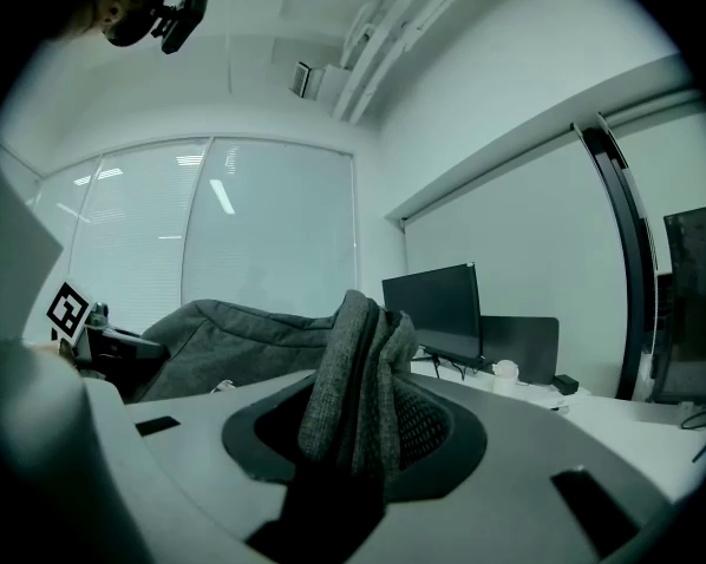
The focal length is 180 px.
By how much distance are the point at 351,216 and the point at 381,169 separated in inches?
21.55

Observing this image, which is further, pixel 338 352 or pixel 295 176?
pixel 295 176

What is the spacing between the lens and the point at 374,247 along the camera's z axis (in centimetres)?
132.2

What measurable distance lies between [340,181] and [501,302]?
4.375ft

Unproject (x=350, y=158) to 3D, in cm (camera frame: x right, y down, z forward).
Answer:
(-2.9, -104.0, 133.6)

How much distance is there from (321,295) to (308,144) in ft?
3.87

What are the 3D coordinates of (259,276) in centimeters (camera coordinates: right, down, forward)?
(-57.6, -3.4, 102.8)

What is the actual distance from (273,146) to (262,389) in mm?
1579

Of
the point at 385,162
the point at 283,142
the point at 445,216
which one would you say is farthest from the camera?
the point at 385,162

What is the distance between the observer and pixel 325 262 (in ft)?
3.94

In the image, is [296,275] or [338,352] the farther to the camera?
[296,275]

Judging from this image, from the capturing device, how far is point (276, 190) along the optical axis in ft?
3.60

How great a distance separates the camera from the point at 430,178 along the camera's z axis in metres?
0.91

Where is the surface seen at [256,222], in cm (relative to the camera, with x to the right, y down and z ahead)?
(-61.5, -38.2, 103.8)

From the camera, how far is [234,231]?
0.98 m

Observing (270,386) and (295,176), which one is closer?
(270,386)

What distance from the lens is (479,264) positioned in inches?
31.87

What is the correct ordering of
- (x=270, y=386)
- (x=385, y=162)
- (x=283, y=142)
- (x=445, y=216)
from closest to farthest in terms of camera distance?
(x=270, y=386) → (x=445, y=216) → (x=283, y=142) → (x=385, y=162)

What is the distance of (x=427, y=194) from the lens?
1011mm

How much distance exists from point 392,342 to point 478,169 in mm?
1078

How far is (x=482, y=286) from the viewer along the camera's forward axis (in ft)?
2.62

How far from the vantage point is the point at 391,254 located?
136.9 cm

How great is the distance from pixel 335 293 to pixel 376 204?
773 mm
